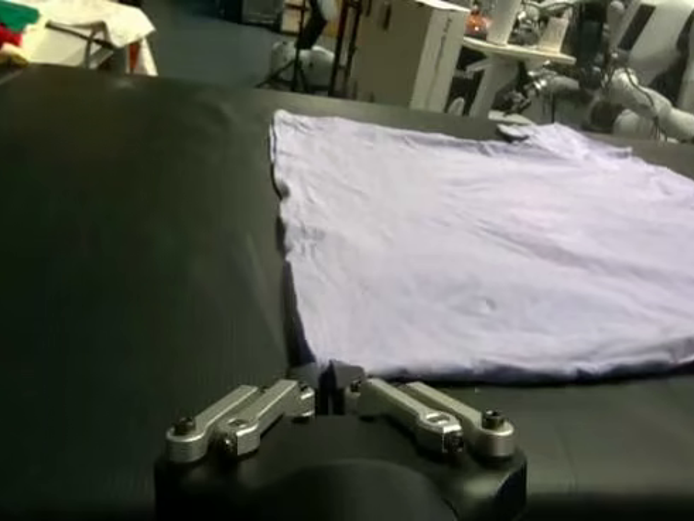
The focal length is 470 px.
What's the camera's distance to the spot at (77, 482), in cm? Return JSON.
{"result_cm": 16.9}
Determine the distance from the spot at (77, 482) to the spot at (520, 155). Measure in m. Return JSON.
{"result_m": 0.571}
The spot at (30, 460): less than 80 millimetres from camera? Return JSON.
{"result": false}
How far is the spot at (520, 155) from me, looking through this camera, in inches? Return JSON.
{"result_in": 23.3}
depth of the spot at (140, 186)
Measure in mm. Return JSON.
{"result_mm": 365}
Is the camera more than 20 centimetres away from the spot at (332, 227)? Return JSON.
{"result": true}
